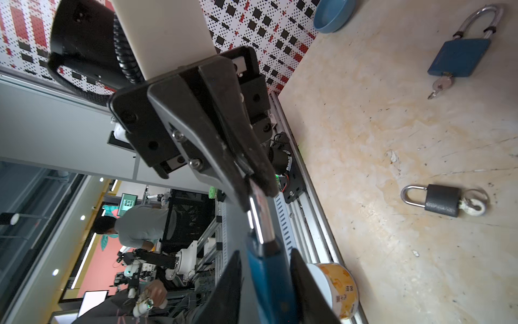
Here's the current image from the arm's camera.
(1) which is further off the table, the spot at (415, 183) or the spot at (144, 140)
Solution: the spot at (144, 140)
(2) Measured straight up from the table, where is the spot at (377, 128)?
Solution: around 0cm
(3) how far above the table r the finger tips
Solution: around 25cm
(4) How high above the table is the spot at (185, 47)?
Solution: around 31cm
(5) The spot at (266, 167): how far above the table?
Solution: around 27cm
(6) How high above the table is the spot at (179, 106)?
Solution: around 30cm
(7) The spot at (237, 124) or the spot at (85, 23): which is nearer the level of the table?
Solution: the spot at (237, 124)
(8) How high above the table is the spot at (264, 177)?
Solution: around 27cm
